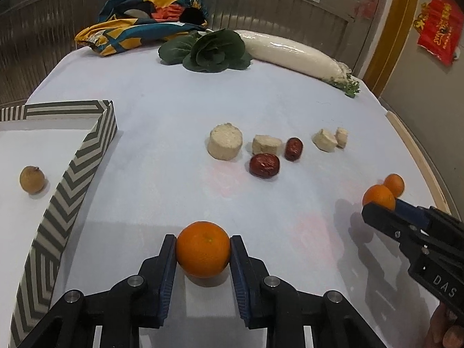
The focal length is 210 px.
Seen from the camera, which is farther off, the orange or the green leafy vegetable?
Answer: the green leafy vegetable
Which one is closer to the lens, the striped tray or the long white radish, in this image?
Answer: the striped tray
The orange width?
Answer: 2.9 cm
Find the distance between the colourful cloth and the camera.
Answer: 32.7 cm
